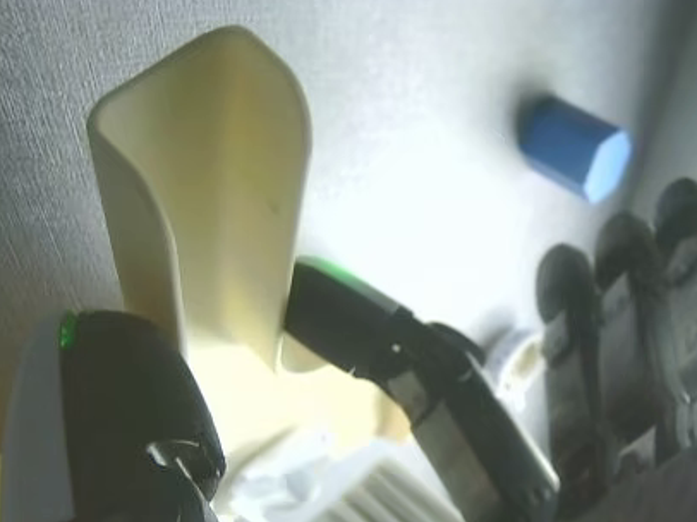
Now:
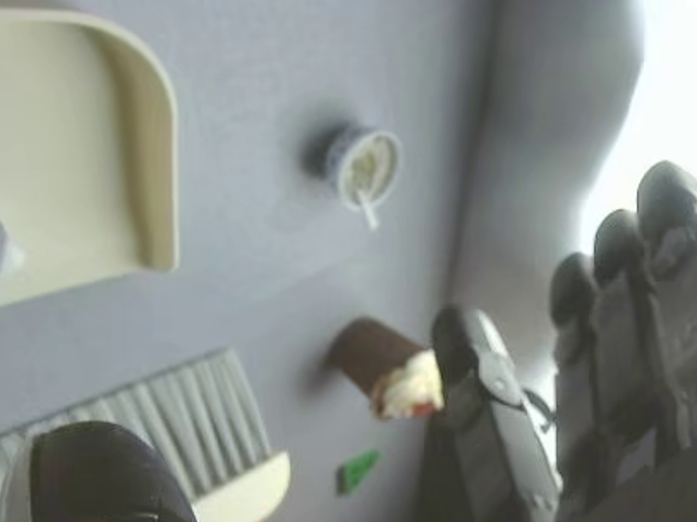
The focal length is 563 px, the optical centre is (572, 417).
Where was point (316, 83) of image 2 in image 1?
[494, 303]
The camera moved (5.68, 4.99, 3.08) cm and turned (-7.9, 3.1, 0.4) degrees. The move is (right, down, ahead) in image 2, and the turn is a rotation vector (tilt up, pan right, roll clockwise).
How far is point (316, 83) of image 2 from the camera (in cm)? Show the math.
Match in image 1: (494, 303)
Lens distortion: small
With the camera's turn undone = (494, 303) rotated by (7.9, -3.1, -0.4) degrees = (458, 219)
Parallax in x = 458 - 316 = 142 px
Pixels from centre = 458 - 572 = -114 px
Depth = (focal length × move right - pixels from centre × move ahead) / parallax = (563 × 5.68 - (-114) × 3.08) / 142 = (3197.84 - (-351.12)) / 142 = 3548.96 / 142 = 25.0 cm
